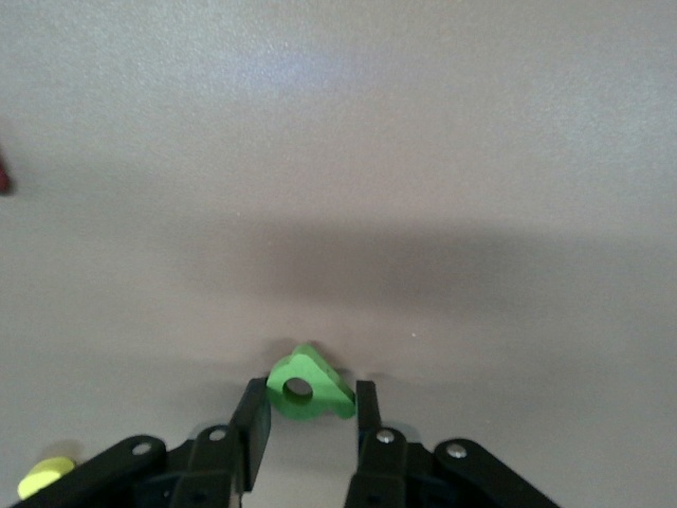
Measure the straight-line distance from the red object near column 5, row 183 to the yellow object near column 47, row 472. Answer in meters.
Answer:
0.114 m
